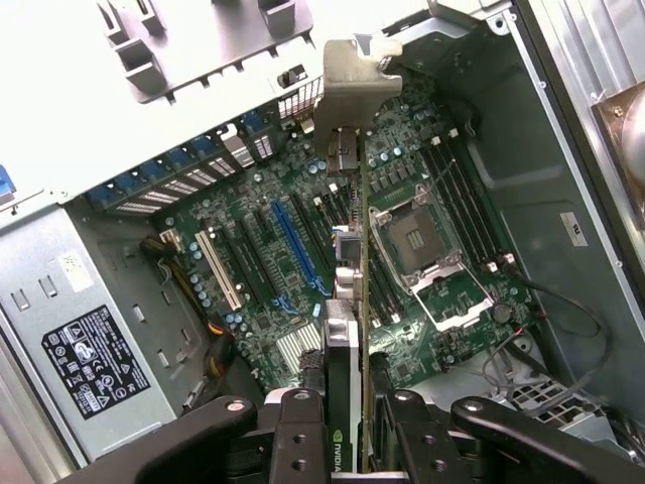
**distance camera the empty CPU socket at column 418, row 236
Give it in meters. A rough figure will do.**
0.42 meters

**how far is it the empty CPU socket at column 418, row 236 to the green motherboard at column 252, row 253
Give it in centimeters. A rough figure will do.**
17 centimeters

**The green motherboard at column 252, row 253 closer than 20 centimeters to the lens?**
no

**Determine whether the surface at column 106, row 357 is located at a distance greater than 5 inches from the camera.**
yes

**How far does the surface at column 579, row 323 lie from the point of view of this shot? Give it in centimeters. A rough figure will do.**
37 centimeters

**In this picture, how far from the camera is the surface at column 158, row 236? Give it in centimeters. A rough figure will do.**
40 centimeters

